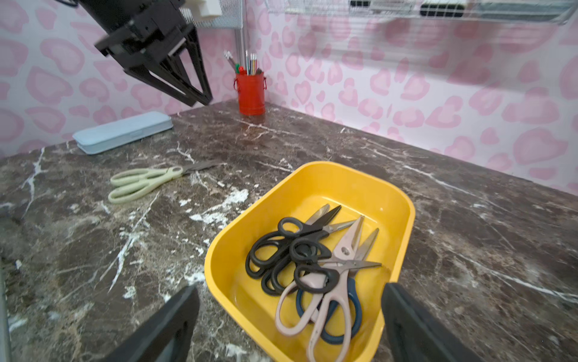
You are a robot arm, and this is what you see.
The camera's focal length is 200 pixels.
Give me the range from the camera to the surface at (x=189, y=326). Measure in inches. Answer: 3.4
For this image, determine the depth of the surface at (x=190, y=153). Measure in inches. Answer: 18.6
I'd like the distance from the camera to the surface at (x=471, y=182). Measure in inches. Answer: 16.3
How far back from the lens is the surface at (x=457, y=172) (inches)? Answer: 17.4
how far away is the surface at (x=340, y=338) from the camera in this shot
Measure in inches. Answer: 7.3
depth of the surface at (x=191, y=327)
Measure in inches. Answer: 3.5
